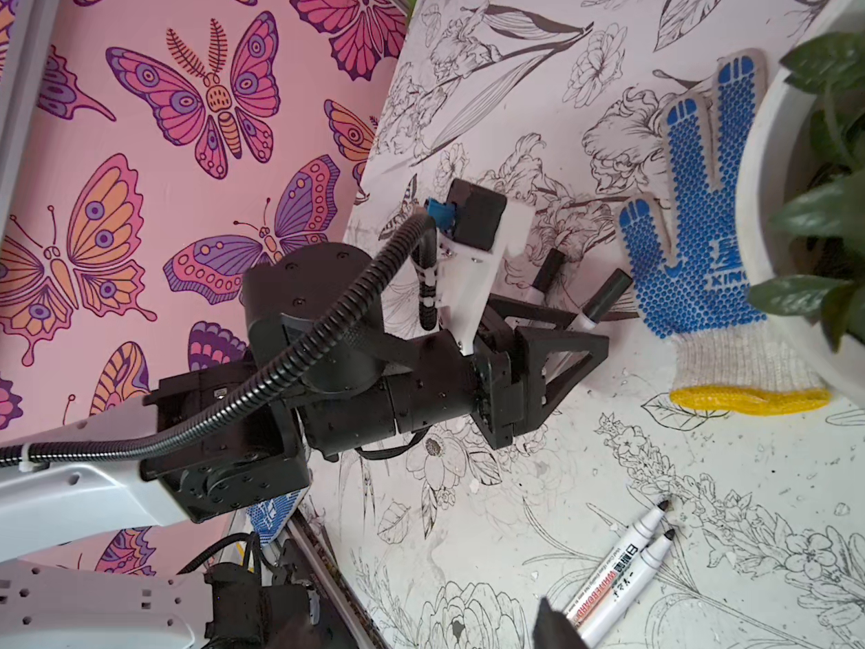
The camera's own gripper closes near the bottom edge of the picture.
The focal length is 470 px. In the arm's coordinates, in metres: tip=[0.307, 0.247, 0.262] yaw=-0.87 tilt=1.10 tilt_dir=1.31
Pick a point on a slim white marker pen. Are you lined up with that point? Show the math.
Slim white marker pen: at (635, 580)
Going straight down, the gripper lands at: (764, 587)
Gap right in the image ≈ -0.064 m
Gap up in the image ≈ 0.003 m
Image right, in the arm's axes = (cos(yaw), sin(yaw)) = (cos(-0.87), sin(-0.87)) = (0.645, -0.764)
Image up, in the arm's axes = (-sin(yaw), cos(yaw)) = (0.764, 0.645)
Move = gap right * image right + gap up * image up = -0.064 * (0.645, -0.764) + 0.003 * (0.764, 0.645) = (-0.039, 0.051) m
New position = tip + move = (0.307, 0.247) + (-0.039, 0.051) = (0.268, 0.298) m
Distance to move = sqrt((-0.039)^2 + 0.051^2) = 0.064 m
Lined up (within 0.02 m)? 0.064 >= 0.02, so no
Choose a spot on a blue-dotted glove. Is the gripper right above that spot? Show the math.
Blue-dotted glove: at (740, 371)
Going straight down, the gripper lands at: (764, 587)
Gap right in the image ≈ 0.016 m, after correcting for the viewing angle (in raw pixels, the point is left of the landing spot)
Gap up in the image ≈ 0.109 m
Image right, in the arm's axes = (cos(yaw), sin(yaw)) = (cos(-0.87), sin(-0.87)) = (0.645, -0.764)
Image up, in the arm's axes = (-sin(yaw), cos(yaw)) = (0.764, 0.645)
Move = gap right * image right + gap up * image up = 0.016 * (0.645, -0.764) + 0.109 * (0.764, 0.645) = (0.094, 0.058) m
New position = tip + move = (0.307, 0.247) + (0.094, 0.058) = (0.401, 0.305) m
Distance to move = sqrt(0.094^2 + 0.058^2) = 0.110 m
Lined up (within 0.02 m)? 0.110 >= 0.02, so no
